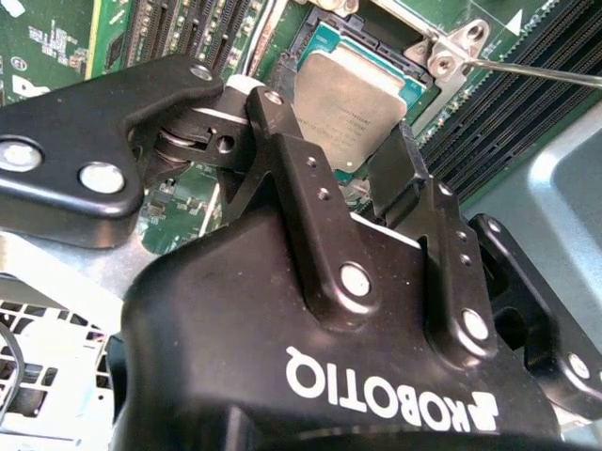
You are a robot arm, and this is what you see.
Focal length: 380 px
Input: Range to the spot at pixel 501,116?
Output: 14.8 cm
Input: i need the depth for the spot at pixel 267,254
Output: 6.5 cm
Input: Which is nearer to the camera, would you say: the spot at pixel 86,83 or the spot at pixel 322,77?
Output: The spot at pixel 86,83
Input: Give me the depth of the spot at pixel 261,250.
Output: 6.5 cm
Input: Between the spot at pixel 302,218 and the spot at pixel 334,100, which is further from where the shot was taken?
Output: The spot at pixel 334,100
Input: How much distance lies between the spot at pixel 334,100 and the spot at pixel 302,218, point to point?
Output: 7.6 cm
